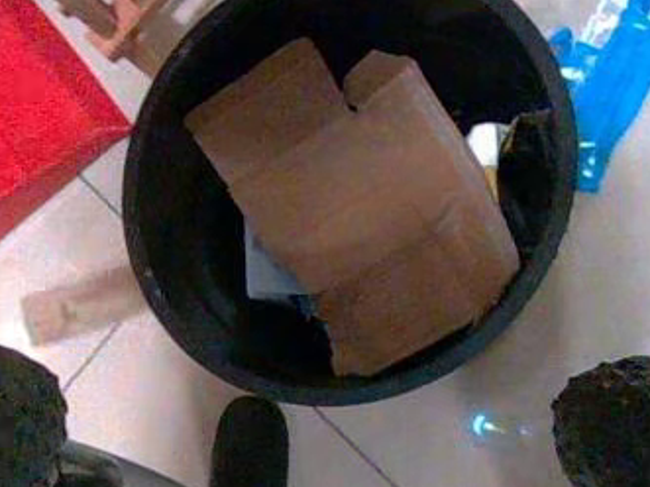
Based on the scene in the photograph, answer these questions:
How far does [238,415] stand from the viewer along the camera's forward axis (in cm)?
66.0

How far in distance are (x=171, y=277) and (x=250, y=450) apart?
0.655 ft

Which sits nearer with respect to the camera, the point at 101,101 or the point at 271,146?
the point at 271,146

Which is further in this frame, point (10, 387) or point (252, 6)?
point (252, 6)

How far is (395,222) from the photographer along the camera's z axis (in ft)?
1.812

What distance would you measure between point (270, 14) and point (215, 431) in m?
0.351

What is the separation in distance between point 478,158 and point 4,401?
0.484 meters

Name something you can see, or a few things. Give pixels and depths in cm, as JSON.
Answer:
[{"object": "bin", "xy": [169, 89], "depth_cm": 51.3}, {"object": "blue wrapper", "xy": [611, 36], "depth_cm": 63.9}]

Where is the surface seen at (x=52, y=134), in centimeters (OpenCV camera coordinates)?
(-26.4, -10.5, 76.0)

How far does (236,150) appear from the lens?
1.828 feet

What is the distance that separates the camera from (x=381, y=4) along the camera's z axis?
528 millimetres

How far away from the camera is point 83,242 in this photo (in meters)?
0.731

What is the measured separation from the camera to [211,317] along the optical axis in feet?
1.775

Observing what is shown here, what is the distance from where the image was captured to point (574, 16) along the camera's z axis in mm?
655

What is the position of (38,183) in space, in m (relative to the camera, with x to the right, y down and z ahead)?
(-0.269, -0.056, 0.734)

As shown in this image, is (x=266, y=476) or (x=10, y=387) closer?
(x=10, y=387)

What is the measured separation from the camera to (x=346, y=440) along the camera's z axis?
0.645 meters

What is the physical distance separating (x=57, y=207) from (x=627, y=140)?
498 mm
